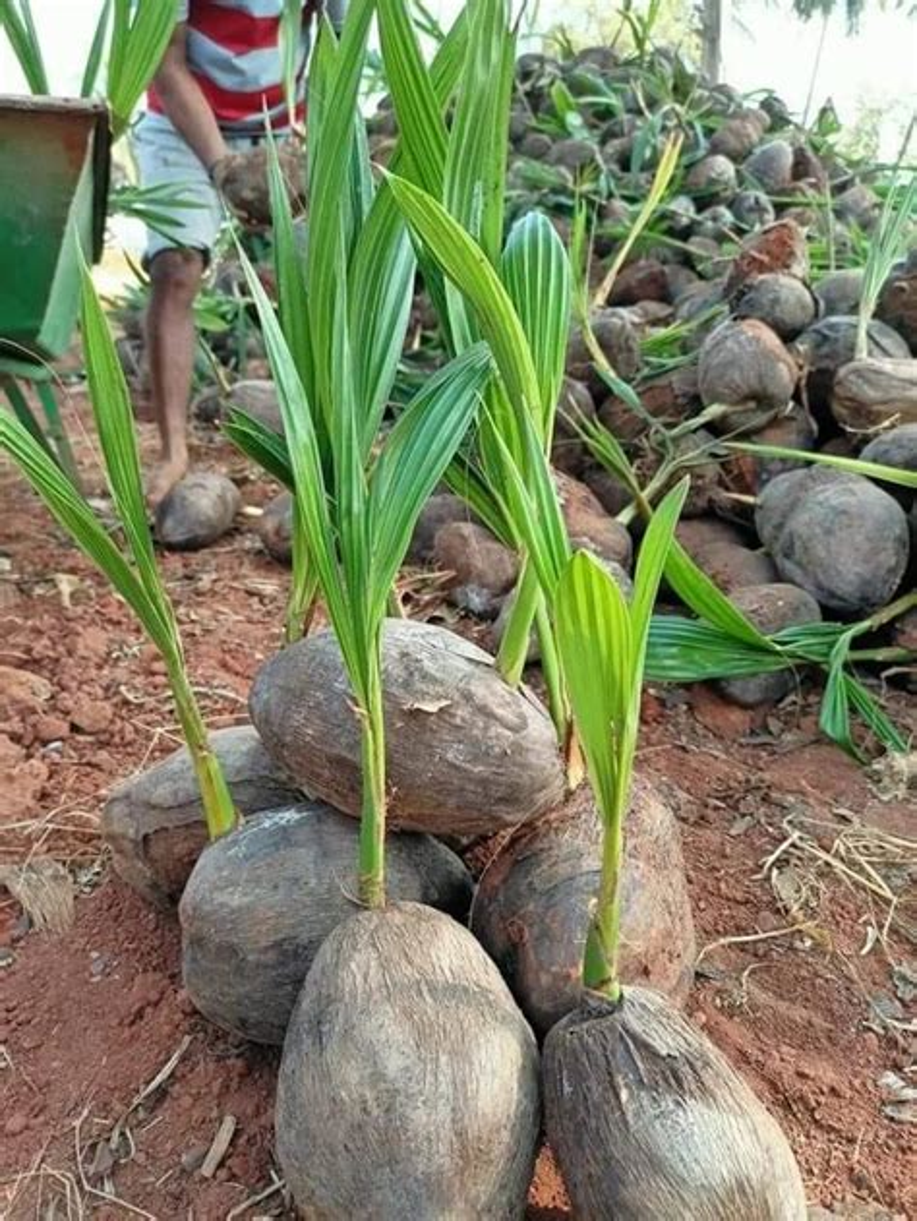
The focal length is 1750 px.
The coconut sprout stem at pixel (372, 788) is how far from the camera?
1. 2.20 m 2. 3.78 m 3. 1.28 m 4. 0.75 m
3
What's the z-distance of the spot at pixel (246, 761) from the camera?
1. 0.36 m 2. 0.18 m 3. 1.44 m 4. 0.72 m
3
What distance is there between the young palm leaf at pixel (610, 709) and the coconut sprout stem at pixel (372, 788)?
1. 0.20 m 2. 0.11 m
1
